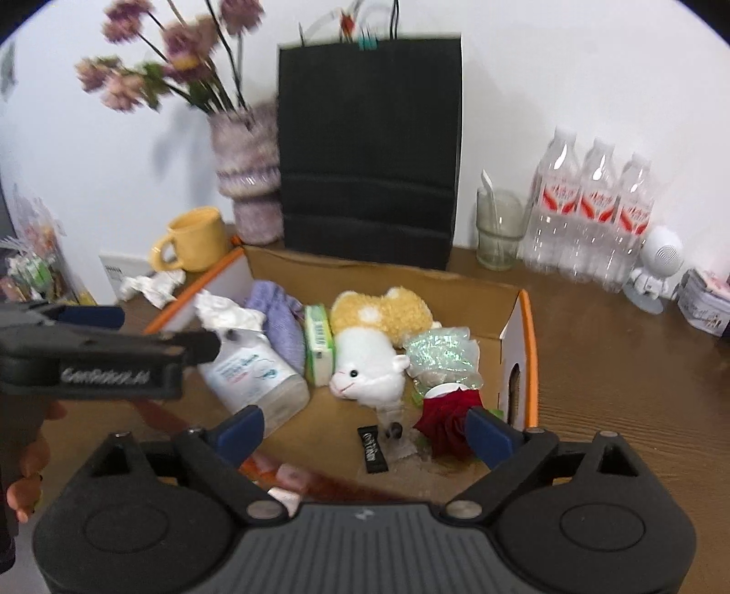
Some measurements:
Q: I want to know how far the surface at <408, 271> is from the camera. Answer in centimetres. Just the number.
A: 34.5
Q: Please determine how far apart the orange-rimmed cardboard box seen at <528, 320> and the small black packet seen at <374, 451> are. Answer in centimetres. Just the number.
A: 17.3
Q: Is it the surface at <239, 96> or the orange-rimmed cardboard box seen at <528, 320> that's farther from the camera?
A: surface at <239, 96>
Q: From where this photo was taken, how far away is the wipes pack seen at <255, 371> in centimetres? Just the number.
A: 27.3
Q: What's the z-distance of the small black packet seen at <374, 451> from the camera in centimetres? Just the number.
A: 26.0
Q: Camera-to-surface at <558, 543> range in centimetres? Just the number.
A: 4.2
